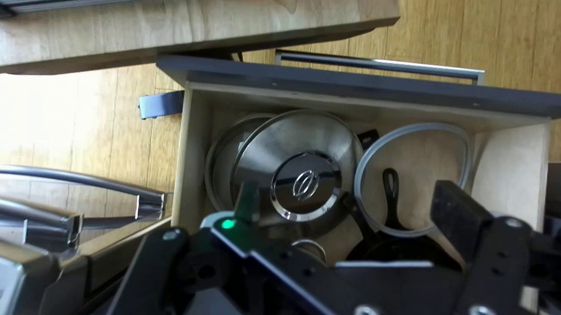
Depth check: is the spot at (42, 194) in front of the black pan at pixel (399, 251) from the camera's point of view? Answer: No.
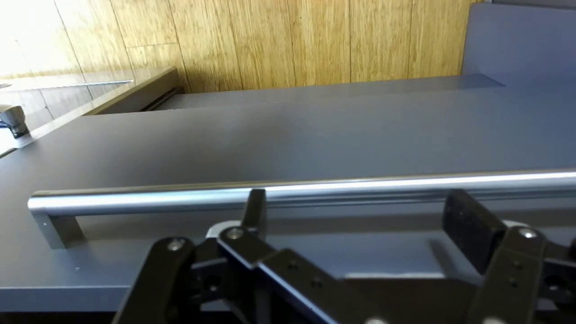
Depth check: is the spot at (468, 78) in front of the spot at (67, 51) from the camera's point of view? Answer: Yes.
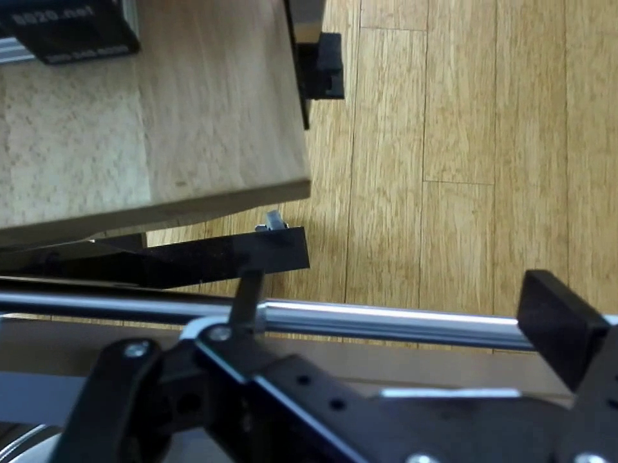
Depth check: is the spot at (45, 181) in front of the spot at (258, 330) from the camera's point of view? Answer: No.
